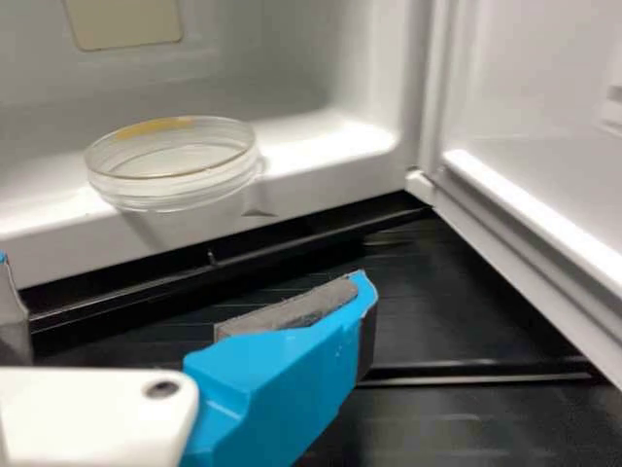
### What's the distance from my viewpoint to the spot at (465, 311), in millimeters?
284 millimeters

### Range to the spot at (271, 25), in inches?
18.3 inches

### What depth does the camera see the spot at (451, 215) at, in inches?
11.5 inches

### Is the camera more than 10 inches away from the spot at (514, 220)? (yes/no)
No

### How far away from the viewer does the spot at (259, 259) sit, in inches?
11.4 inches

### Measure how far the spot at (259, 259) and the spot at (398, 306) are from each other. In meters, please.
0.098 meters

